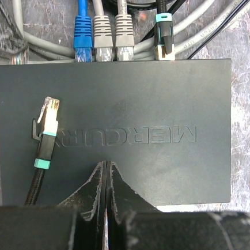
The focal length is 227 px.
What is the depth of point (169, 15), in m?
0.155
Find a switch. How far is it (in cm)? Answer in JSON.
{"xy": [152, 98], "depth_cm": 15.2}
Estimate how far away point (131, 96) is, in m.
0.151
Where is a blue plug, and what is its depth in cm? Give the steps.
Pixel: (82, 34)
Edges: (83, 15), (83, 62)
Size in the image = 62 - 15 = 47 px
Actual size ~ 3.1 cm
Depth = focal length * actual size / size in the image = 227 * 3.1 / 47 = 15.0 cm
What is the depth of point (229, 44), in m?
0.185
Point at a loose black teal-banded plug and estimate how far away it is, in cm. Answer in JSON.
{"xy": [48, 117], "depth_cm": 13.9}
